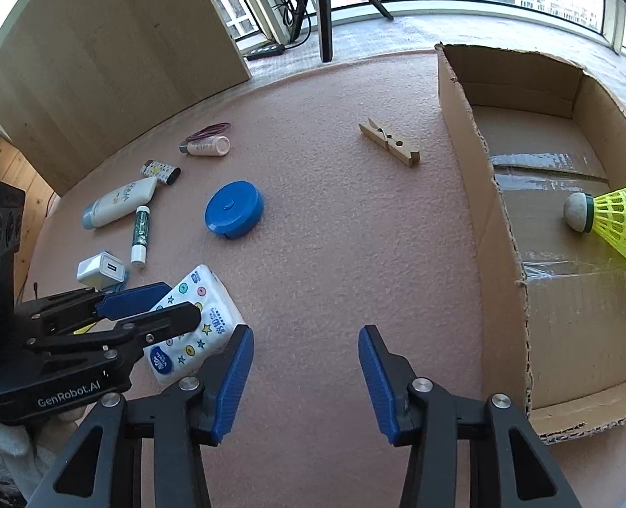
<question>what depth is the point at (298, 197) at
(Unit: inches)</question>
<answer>8.0</answer>
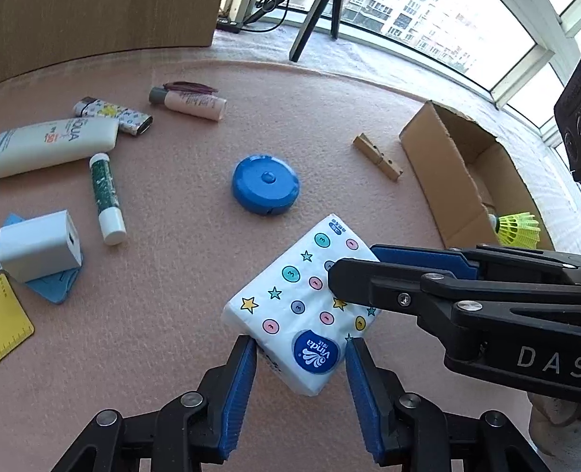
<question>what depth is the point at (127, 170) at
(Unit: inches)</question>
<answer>7.9</answer>
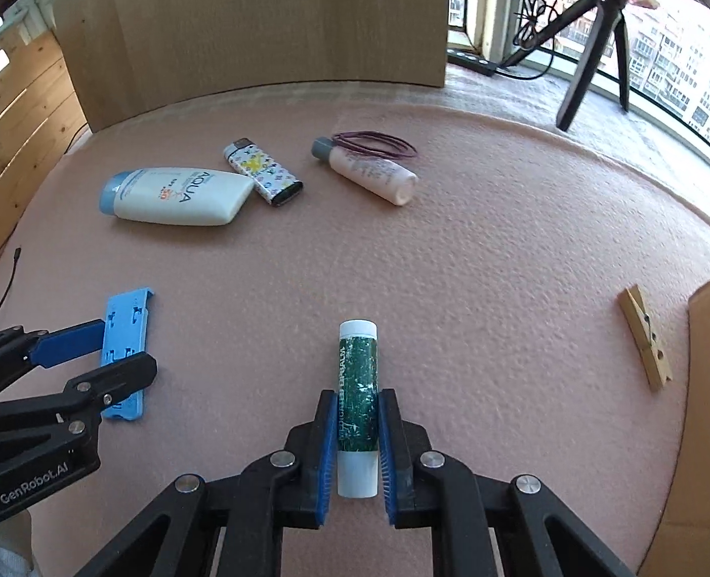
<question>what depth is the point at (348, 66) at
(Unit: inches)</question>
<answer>9.3</answer>
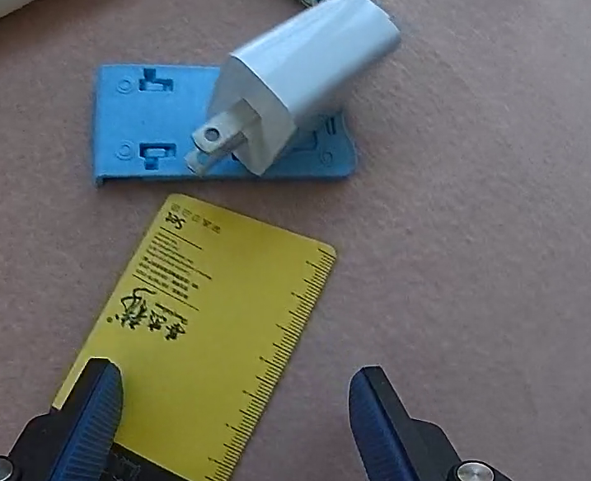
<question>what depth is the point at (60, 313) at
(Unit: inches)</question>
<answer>5.0</answer>
